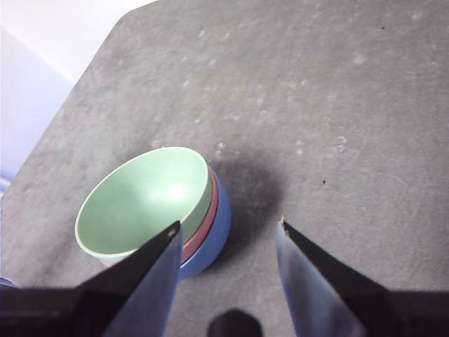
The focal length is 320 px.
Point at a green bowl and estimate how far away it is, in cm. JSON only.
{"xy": [144, 200], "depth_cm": 39.8}
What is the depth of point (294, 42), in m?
0.510
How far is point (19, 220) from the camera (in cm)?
65.9
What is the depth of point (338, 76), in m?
0.428
